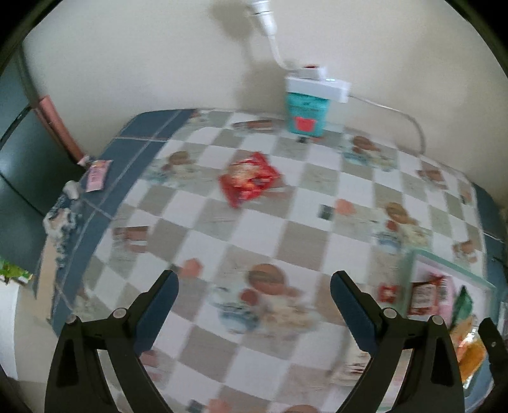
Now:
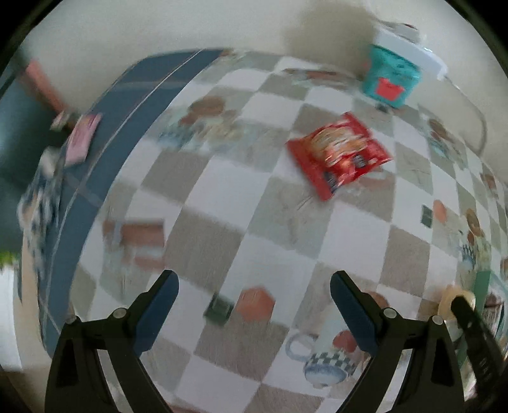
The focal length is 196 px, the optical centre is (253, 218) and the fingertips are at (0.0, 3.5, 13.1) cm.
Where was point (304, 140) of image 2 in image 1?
[227, 174]
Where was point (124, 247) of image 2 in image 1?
[125, 242]
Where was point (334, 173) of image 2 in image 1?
[242, 192]
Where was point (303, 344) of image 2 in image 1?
[219, 295]
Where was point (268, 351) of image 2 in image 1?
[197, 298]
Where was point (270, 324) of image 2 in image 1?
[200, 280]
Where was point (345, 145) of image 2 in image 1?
[244, 173]
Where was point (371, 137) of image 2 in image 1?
[268, 165]
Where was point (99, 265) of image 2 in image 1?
[108, 253]
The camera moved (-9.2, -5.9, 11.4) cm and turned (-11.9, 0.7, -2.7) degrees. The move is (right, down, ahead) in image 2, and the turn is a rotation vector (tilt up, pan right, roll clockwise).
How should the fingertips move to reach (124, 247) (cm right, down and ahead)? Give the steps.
In image 1: (125, 242)
Lens distortion: large, but it has little effect on this depth
With the camera's turn undone = (125, 242) rotated by (11.9, -0.7, 2.7) degrees = (122, 195)
Shift in y = 195 - 247 = -52 px
Pixels from centre = 195 - 218 = -23 px
Depth = (focal length * move down - pixels from centre * move ahead) / shift = (196 * (-5.9) - (-23) * 11.4) / (-52) = (-1156.4 - (-262.2)) / (-52) = -894.2 / (-52) = 17.2 cm
Right of the camera: about -13.5 cm
Down from the camera: about 3.1 cm
Offset = (right, down, depth) - fingertips = (-13.5, 3.1, 17.2) - (0.0, 3.5, 13.1) = (-13.5, -0.4, 4.1) cm
Between the fingers? no
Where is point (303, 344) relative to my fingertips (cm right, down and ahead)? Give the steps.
In image 1: (219, 295)
Lens distortion: too large to triangulate
Depth by eye: about 13.6 cm
Right of the camera: about 4.3 cm
Down from the camera: about 10.7 cm
Offset = (right, down, depth) - fingertips = (4.3, 10.7, 13.6) - (0.0, 3.5, 13.1) = (4.3, 7.2, 0.5) cm
Between the fingers? no
